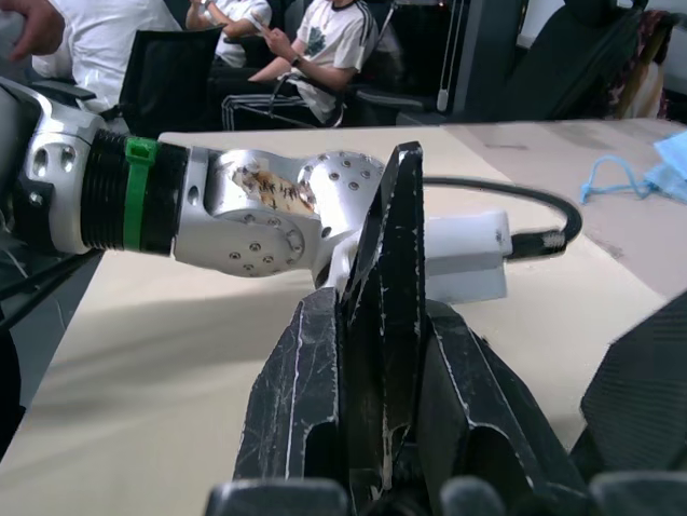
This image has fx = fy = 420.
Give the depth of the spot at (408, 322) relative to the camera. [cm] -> About 7.3 centimeters.
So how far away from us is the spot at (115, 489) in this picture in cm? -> About 17.0 centimeters.
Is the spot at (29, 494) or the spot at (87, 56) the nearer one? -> The spot at (29, 494).
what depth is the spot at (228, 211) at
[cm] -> About 19.3 centimeters.
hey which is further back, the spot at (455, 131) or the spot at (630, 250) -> The spot at (455, 131).
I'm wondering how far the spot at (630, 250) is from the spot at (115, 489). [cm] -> About 38.2 centimeters.
